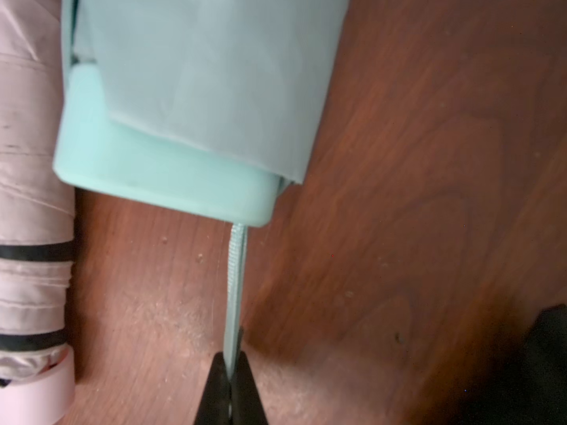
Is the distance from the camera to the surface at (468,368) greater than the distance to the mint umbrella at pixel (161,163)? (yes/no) yes
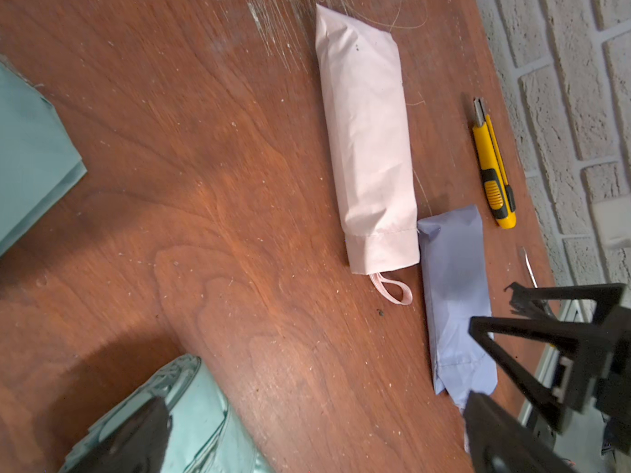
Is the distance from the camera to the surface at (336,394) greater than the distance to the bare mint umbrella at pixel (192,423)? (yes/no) yes
